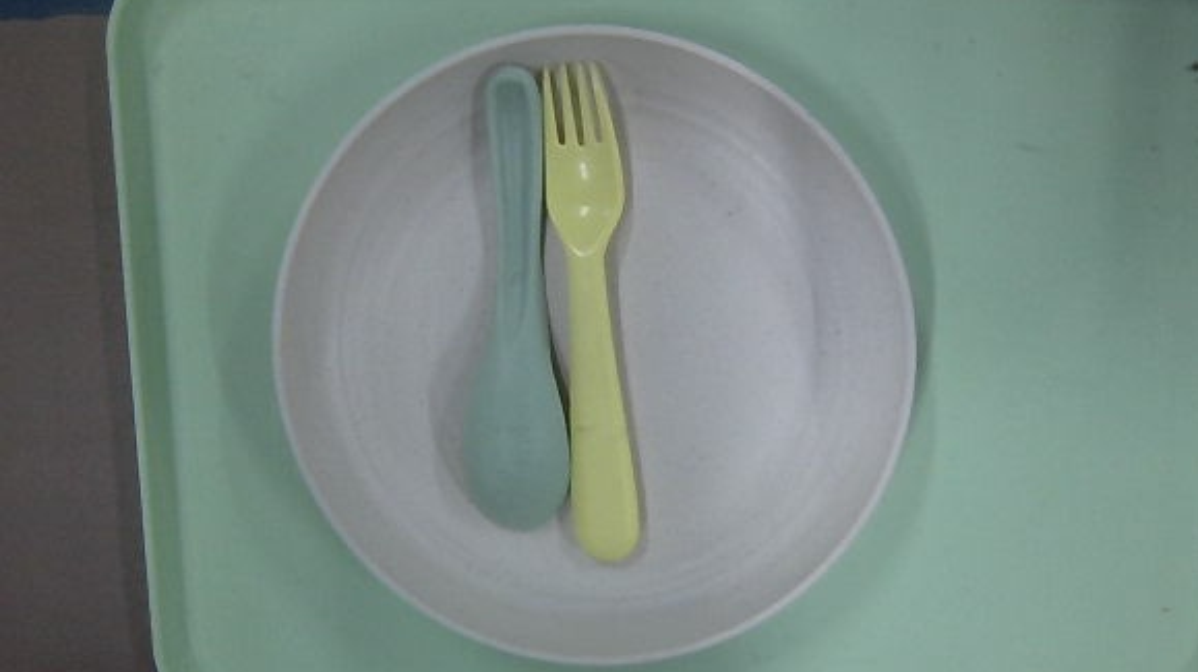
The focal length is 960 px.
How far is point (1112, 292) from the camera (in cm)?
32.1
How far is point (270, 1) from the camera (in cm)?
31.1
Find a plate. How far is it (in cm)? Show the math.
Position in the image: (760, 292)
Edges: (365, 118), (820, 573)
Size in the image = √((820 - 365)² + (573 - 118)²) = 643 px
True size ≈ 20.1 cm
Distance = focal length × true size / size in the image = 960 × 20.1 / 643 = 30.0 cm
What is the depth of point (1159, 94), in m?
0.313
